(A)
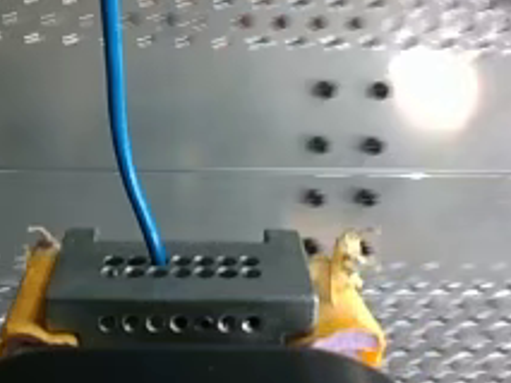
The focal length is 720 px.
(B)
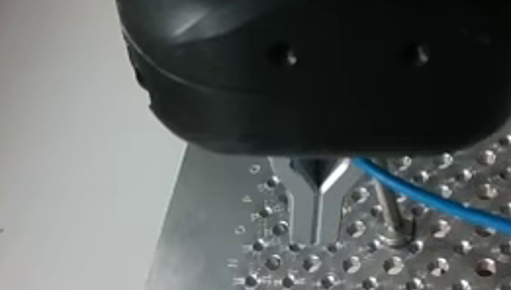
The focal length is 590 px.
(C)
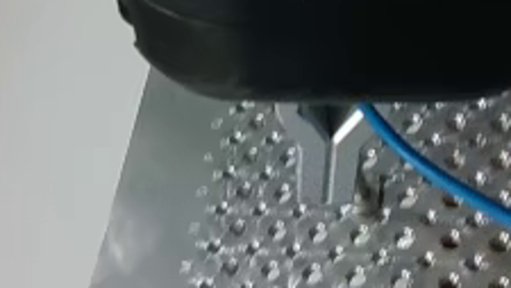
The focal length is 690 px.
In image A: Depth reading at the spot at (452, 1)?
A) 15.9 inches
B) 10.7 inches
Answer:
A)
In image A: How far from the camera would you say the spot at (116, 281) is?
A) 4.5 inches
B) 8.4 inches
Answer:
A)
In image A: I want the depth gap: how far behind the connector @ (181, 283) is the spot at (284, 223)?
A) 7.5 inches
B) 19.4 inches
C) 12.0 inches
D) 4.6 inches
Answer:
C)
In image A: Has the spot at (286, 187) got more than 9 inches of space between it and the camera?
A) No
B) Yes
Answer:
B)
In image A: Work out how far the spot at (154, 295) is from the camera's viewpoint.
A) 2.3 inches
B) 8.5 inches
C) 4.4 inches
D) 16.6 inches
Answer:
C)
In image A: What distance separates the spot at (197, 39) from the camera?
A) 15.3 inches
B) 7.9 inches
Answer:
A)
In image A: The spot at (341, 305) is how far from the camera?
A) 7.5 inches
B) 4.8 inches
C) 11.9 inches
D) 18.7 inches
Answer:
B)
